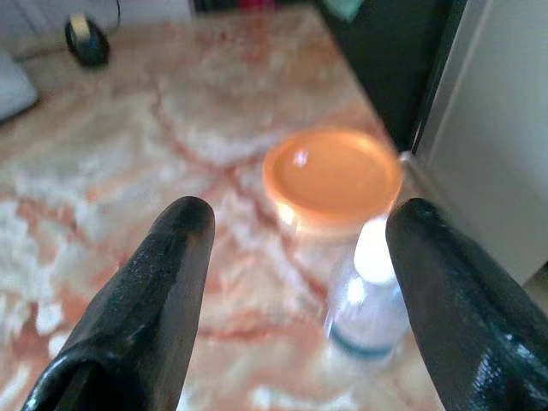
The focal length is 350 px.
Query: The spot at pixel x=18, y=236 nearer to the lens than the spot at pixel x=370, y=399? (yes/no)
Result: No
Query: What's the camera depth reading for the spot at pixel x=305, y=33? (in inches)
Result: I'd estimate 26.1 inches.
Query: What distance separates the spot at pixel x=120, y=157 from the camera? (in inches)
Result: About 16.9 inches from the camera.
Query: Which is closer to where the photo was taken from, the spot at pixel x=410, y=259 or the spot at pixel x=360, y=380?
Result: The spot at pixel x=410, y=259 sits closer.
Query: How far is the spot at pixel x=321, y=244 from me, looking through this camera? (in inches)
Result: Somewhere near 13.0 inches.
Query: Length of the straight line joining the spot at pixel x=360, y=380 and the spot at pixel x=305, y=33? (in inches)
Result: I get 24.3 inches.
